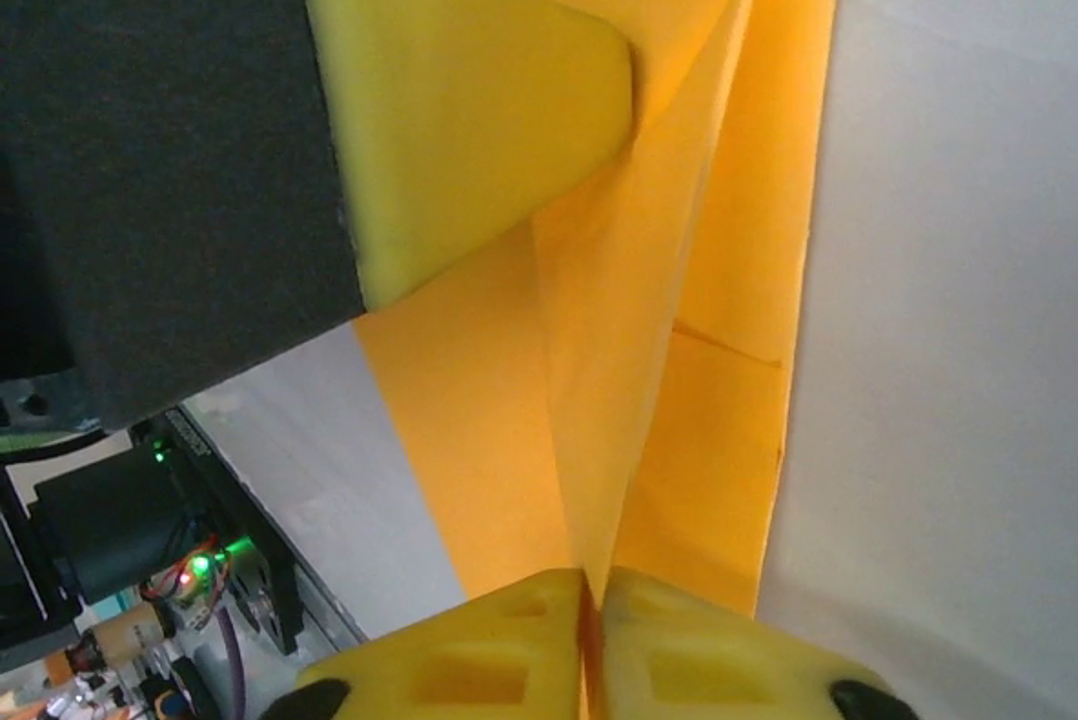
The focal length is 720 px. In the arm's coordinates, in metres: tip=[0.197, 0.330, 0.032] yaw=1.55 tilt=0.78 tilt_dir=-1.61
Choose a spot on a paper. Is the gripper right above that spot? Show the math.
Paper: pixel (629, 383)
Where the gripper would land: (685, 530)
Error right in the image: about -0.011 m
Error up in the image: about 0.021 m
Image right, in the arm's axes = (cos(yaw), sin(yaw)) = (cos(1.55), sin(1.55)) = (0.021, 1.000)
Image up, in the arm's axes = (-sin(yaw), cos(yaw)) = (-1.000, 0.021)
Move = error right * image right + error up * image up = -0.011 * (0.021, 1.000) + 0.021 * (-1.000, 0.021) = (-0.021, -0.011) m
Target = tip + move = (0.197, 0.330) + (-0.021, -0.011) = (0.176, 0.319) m
Length of the move = sqrt((-0.021)^2 + (-0.011)^2) = 0.024 m
Lined up (within 0.02 m)? 0.024 >= 0.02, so no
